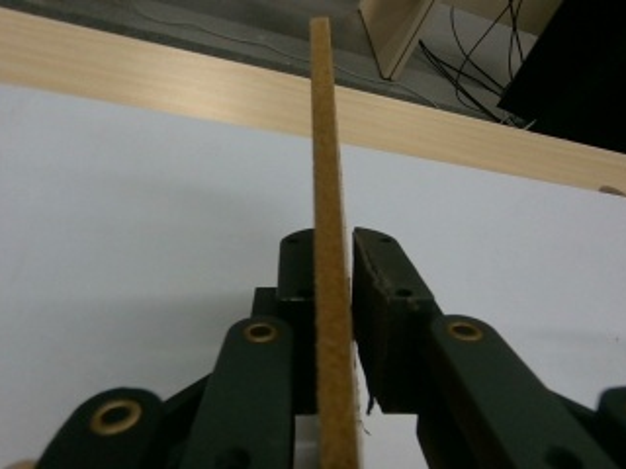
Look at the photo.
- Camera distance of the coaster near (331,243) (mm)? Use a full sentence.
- From where the picture was taken, the coaster near (331,243) is about 76 millimetres away.
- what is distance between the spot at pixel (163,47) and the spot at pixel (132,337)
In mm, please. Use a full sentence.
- The spot at pixel (132,337) lies at a distance from the spot at pixel (163,47) of about 232 millimetres.
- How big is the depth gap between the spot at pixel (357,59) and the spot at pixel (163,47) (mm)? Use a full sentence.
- The difference in camera distance, the spot at pixel (357,59) minus the spot at pixel (163,47), is 1418 millimetres.
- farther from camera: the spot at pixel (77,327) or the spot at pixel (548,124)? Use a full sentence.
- Measured from the camera, the farther of the spot at pixel (77,327) and the spot at pixel (548,124) is the spot at pixel (548,124).
